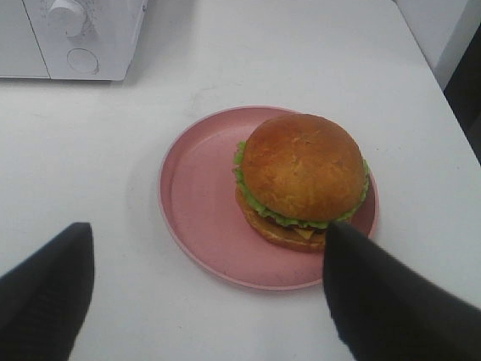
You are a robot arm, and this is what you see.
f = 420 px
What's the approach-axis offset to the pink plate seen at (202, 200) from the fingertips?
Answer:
27.1 cm
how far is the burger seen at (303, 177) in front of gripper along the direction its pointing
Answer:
19.2 cm
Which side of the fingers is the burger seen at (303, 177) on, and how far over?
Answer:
right by 7.6 cm
